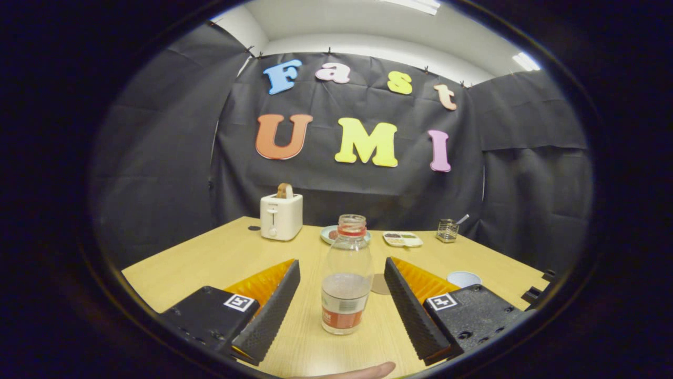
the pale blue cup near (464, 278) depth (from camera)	211 mm.
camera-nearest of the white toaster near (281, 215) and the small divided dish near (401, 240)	The white toaster.
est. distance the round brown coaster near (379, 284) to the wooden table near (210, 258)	453 mm.
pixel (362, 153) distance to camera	895 mm.
